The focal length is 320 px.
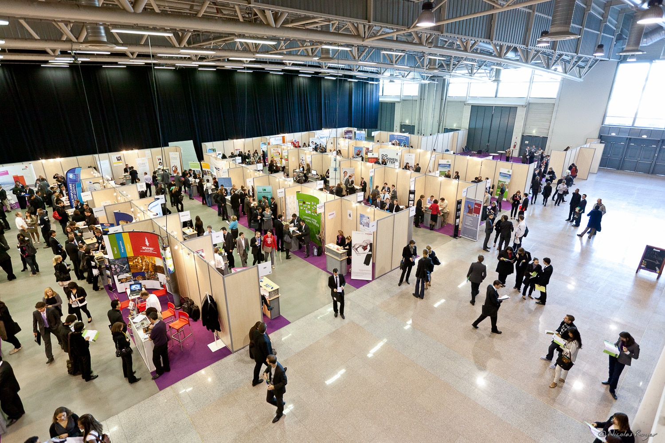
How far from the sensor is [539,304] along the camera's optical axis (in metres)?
7.76

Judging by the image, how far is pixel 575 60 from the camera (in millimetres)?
16734

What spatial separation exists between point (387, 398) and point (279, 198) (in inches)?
342

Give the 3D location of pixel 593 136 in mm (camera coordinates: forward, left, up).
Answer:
(21234, -17114, 5598)

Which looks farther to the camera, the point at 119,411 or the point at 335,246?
the point at 335,246

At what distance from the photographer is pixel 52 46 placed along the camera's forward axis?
9695mm

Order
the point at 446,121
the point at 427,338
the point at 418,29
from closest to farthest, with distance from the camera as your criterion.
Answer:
the point at 427,338
the point at 418,29
the point at 446,121

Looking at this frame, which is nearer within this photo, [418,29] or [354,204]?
[418,29]

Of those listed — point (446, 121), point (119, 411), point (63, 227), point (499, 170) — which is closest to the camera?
point (119, 411)

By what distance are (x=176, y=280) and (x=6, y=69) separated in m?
16.5

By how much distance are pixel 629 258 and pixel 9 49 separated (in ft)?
81.5

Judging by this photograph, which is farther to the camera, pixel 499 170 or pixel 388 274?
pixel 499 170

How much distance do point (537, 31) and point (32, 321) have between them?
1793 centimetres

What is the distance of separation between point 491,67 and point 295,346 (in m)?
23.5

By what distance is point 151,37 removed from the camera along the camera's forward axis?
1331cm

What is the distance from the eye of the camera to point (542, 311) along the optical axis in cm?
753

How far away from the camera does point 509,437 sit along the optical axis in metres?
4.68

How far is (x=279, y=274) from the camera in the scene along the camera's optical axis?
9312mm

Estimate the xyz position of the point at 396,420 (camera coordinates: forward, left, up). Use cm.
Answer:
(496, -97, -305)

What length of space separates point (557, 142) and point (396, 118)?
52.4ft

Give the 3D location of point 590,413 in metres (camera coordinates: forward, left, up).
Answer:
(5.04, -4.02, -2.99)

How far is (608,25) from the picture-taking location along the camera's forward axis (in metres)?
17.0

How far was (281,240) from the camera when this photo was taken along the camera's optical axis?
10211 millimetres
